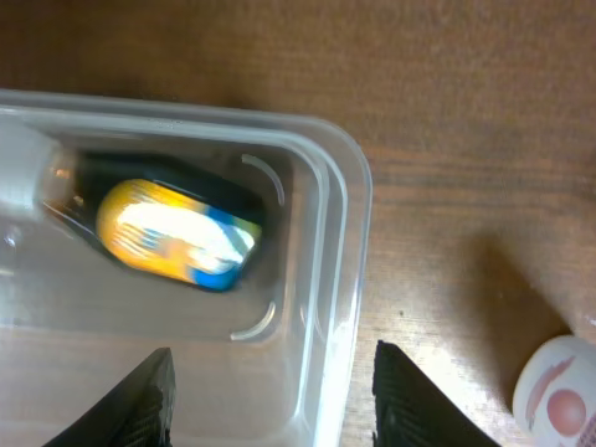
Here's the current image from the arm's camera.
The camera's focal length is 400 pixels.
If the robot picked up the container at (11, 324), it would carry it to the white bottle at (586, 404) by moving it to the right in the frame.
Toward the white bottle at (586, 404), the container at (11, 324) must move in the image in this vertical direction: down.
